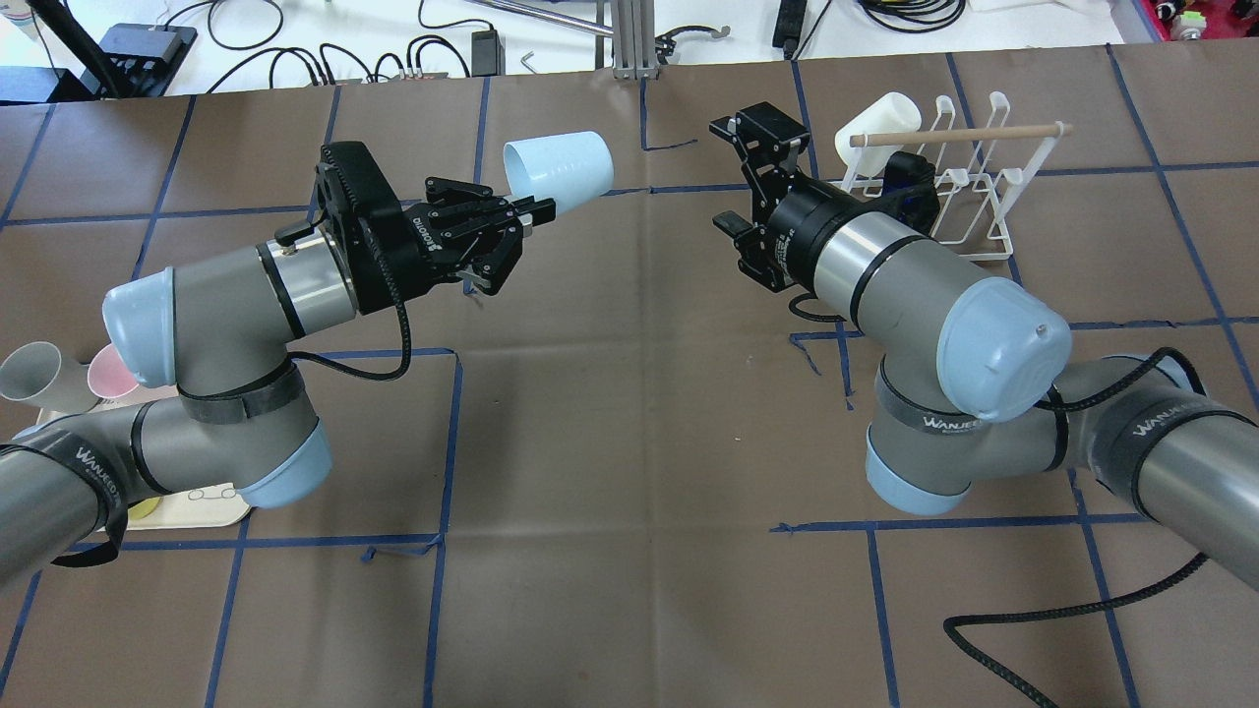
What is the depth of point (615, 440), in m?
0.83
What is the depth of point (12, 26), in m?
1.31
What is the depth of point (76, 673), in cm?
75.6
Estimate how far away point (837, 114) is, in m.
1.02
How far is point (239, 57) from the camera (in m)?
1.25
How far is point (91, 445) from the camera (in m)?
0.49
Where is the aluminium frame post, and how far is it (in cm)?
(633, 21), 97.0 cm
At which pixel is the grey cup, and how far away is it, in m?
(35, 373), 0.858 m
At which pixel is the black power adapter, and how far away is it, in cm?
(488, 53), 120.3 cm
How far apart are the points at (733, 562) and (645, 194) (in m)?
0.52
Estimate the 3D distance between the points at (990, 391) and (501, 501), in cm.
57.4
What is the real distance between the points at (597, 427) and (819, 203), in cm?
43.8
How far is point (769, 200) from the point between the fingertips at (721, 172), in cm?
9.4
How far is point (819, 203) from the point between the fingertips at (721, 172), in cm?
15.0
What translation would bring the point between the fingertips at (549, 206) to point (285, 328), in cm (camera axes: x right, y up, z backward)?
-17.8, -11.3, 11.0
